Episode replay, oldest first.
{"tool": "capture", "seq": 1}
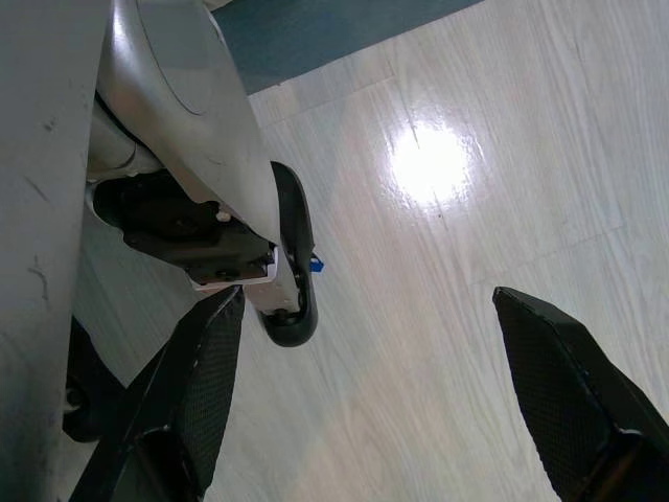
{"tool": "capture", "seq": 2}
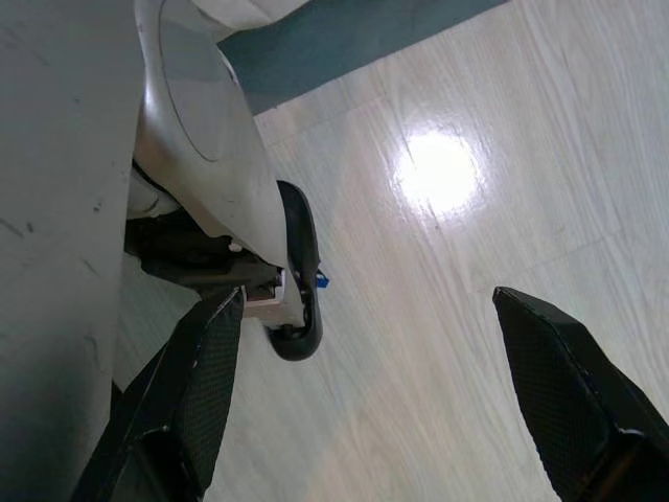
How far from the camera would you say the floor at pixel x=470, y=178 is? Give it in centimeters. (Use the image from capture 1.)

approx. 47.3 cm

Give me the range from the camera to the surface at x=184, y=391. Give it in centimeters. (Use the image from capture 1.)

approx. 7.0 cm

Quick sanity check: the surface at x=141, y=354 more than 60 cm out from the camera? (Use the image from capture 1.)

no

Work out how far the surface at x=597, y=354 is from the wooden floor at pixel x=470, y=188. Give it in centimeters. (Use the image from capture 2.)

approx. 43.3 cm

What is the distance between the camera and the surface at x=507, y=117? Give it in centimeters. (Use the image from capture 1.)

approx. 46.4 cm

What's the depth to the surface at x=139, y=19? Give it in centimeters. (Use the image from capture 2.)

approx. 11.1 cm

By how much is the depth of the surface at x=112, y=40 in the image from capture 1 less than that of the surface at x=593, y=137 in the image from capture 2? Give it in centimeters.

37.5 cm

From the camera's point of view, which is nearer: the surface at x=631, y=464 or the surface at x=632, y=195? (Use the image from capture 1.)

the surface at x=631, y=464

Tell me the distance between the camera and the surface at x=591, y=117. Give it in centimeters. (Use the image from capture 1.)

approx. 46.3 cm

